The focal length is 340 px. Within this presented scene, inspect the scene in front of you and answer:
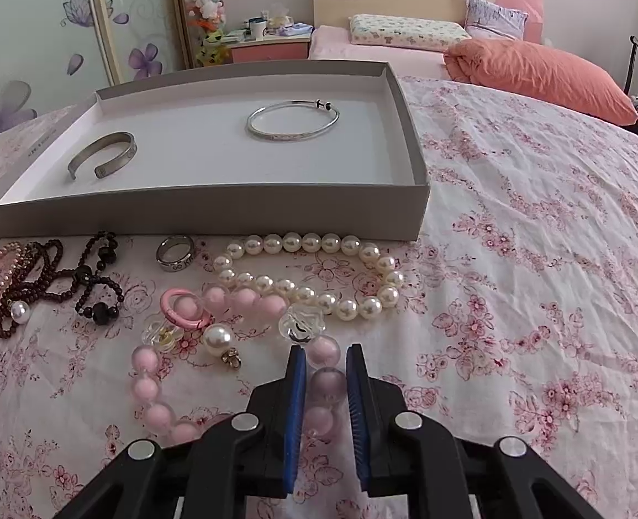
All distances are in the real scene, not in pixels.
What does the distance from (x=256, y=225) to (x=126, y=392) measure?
98 millimetres

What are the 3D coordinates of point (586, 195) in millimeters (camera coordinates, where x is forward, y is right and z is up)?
(199, 205, 51)

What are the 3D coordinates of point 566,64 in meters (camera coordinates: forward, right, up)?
(0.806, 0.855, 0.694)

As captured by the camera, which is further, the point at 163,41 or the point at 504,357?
the point at 163,41

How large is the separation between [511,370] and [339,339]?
74mm

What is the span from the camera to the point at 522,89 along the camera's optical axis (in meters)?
0.84

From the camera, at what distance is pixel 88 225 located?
0.555 feet

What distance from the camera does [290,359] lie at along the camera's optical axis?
10.7cm

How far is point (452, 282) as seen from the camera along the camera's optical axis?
5.89 inches

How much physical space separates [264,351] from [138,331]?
6.0 centimetres

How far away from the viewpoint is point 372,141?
23.1 cm

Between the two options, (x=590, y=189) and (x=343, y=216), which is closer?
(x=343, y=216)

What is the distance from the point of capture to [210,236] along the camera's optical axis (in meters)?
0.17

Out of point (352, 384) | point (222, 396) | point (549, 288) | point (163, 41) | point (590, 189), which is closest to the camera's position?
point (352, 384)

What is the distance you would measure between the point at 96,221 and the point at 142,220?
34 millimetres

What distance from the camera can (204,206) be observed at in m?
0.15

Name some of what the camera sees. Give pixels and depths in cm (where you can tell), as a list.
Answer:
- tray (217,214): 15.9 cm
- pink bead bracelet (151,388)

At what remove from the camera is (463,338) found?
0.428 feet
